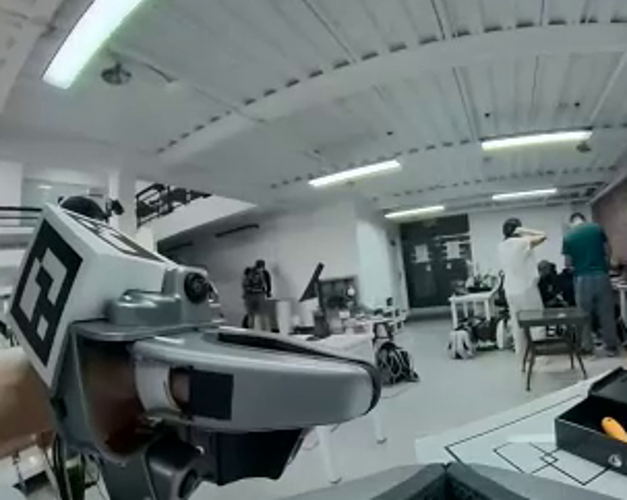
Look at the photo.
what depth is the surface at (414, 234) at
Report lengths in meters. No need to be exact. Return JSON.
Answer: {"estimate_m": 5.5}
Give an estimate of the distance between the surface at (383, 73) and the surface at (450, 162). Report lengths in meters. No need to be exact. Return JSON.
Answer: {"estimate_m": 2.5}
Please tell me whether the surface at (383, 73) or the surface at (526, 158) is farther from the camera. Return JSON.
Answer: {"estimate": "surface at (526, 158)"}
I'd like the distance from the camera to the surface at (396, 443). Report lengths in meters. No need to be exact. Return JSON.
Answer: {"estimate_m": 1.8}
